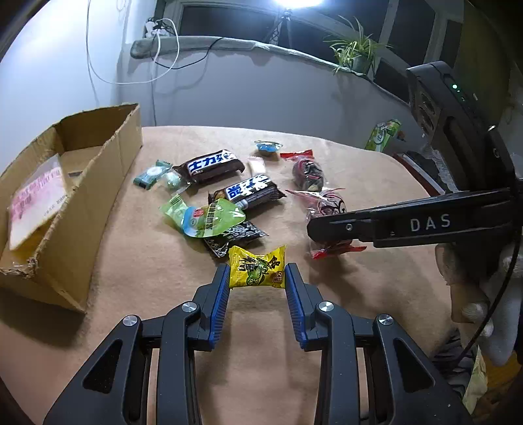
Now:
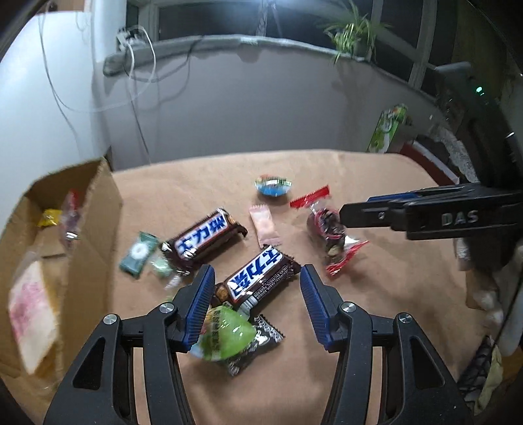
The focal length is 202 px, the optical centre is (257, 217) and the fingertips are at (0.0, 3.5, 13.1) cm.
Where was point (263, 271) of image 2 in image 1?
[254, 186]
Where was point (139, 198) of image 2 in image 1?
[157, 143]
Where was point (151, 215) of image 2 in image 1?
[166, 153]
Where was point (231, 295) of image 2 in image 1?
[228, 197]
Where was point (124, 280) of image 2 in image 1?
[136, 190]
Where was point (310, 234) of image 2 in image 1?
[294, 179]
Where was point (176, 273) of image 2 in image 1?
[184, 184]
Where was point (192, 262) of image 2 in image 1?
[199, 178]
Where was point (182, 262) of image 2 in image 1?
[191, 178]
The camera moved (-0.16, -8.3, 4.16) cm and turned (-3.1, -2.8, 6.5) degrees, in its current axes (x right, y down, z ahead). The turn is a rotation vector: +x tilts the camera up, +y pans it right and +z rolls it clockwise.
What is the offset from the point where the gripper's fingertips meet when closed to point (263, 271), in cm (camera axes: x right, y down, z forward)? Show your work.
Same point in image 1: (254, 186)
Lens distortion: small
Corrected for the turn = (254, 186) rotated by (3.1, 2.8, -6.5) degrees = (260, 175)
Shift in y = 175 - 271 = -96 px
Pixels from centre = 175 - 217 = -42 px
Depth = (focal length * move down - pixels from centre * move ahead) / shift = (202 * (-8.3) - (-42) * 4.16) / (-96) = (-1676.6 - (-174.72)) / (-96) = -1501.88 / (-96) = 15.6 cm
Right of the camera = (x - centre x) * depth / focal length = (263 - 257) * 15.6 / 202 = 0.5 cm
Down from the camera = (y - centre y) * depth / focal length = (271 - 217) * 15.6 / 202 = 4.2 cm
From the fingertips = (right, down, depth) - fingertips = (0.5, 4.2, 15.6) - (0.0, 3.5, 13.1) = (0.5, 0.7, 2.5) cm
If I closed now, would that point be between the fingertips? no
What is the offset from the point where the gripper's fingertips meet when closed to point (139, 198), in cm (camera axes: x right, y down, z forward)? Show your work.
Same point in image 1: (157, 143)
Lens distortion: too large to triangulate
Depth: about 21.6 cm
Right of the camera: about -14.4 cm
Down from the camera: about -2.3 cm
From the fingertips = (right, down, depth) - fingertips = (-14.4, -2.3, 21.6) - (0.0, 3.5, 13.1) = (-14.4, -5.8, 8.5) cm
If I closed now, would that point be between the fingertips? no
